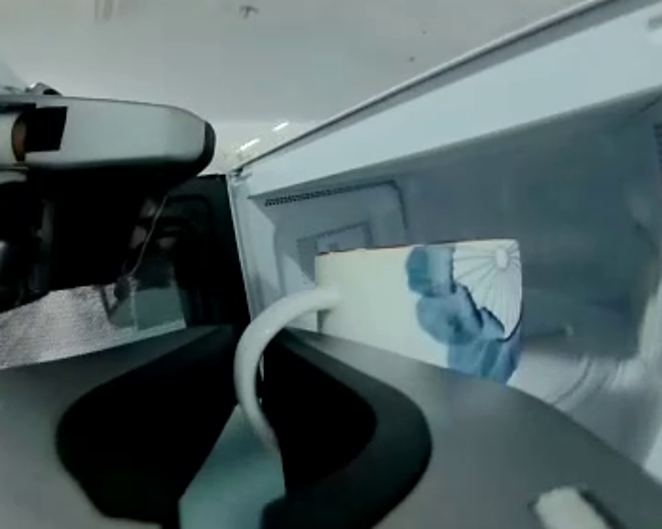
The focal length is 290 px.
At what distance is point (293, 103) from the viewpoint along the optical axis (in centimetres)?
382.7

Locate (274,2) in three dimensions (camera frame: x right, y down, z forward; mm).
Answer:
(-532, -3176, 2539)

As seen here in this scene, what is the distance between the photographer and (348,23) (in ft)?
10.785

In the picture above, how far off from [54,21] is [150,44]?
1.208 metres

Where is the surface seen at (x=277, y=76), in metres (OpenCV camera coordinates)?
(-0.664, -2.675, 3.480)

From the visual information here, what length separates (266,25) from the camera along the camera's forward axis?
2906mm

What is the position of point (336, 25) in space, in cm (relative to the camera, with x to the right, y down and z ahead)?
(27.0, -337.7, 327.4)

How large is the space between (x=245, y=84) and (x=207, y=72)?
570 mm

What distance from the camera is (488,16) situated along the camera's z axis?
363.5cm

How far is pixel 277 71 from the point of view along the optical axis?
3.440 m

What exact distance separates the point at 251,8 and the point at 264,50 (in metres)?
1.239

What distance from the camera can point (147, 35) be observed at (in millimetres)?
2140

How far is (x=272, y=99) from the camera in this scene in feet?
11.735

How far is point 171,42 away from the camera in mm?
2365

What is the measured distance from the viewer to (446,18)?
3568 millimetres
